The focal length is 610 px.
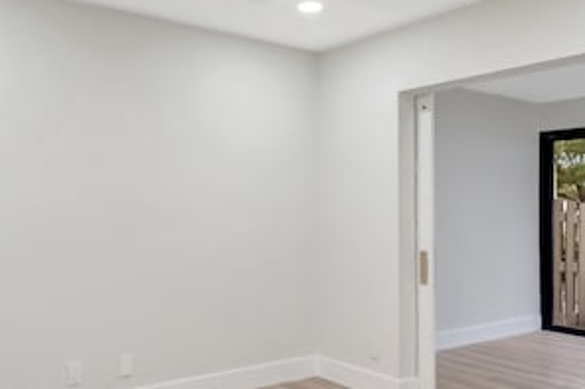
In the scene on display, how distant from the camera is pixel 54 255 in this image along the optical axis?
353 centimetres

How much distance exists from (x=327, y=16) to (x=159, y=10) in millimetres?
1077

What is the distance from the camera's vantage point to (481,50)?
3782 mm

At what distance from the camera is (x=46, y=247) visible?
3.50m

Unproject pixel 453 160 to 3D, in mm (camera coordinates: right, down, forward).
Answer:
(1537, -319, 6065)

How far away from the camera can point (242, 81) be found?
14.7 ft

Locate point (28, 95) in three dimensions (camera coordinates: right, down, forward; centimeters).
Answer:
(-153, -57, 346)

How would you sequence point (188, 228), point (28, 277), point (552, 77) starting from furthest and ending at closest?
point (552, 77) → point (188, 228) → point (28, 277)

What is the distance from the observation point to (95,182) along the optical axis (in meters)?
3.71

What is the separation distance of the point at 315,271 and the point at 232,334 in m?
0.90

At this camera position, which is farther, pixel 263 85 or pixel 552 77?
pixel 552 77

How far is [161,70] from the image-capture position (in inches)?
159

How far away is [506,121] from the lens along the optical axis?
661 cm

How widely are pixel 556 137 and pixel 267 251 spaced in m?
4.01

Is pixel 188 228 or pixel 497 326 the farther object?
pixel 497 326

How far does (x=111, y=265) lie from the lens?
3.78 metres

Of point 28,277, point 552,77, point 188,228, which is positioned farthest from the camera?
point 552,77

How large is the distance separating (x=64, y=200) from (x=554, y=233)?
540 cm

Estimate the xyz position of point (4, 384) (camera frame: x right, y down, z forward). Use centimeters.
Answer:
(-163, 108, 334)

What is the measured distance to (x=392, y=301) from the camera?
14.0 feet

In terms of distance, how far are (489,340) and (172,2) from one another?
14.8 feet

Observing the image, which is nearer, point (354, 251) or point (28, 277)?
point (28, 277)

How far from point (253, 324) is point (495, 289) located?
300cm
